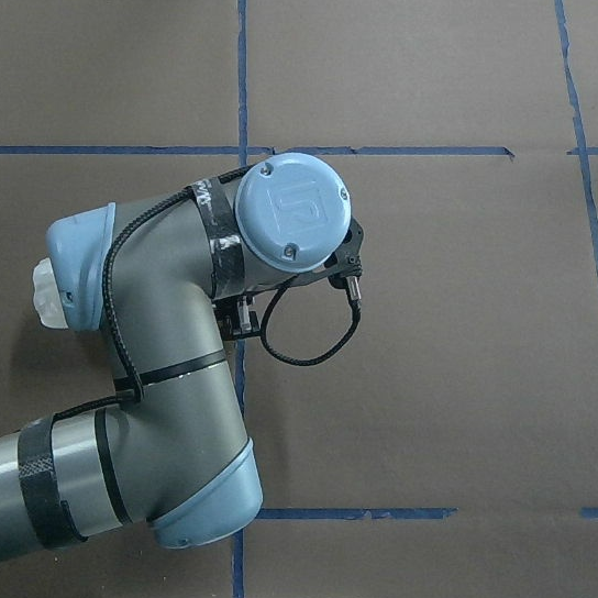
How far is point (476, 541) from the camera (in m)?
0.751
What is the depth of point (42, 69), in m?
0.934
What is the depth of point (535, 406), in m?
0.794
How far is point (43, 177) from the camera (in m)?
0.885
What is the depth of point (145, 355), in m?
0.474
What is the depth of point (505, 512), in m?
0.759
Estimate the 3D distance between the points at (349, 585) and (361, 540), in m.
0.042
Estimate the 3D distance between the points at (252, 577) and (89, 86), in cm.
58.0
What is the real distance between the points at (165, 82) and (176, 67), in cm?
2.4
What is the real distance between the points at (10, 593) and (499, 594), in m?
0.466
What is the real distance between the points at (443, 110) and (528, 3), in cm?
19.4
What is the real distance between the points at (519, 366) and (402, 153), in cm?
27.2
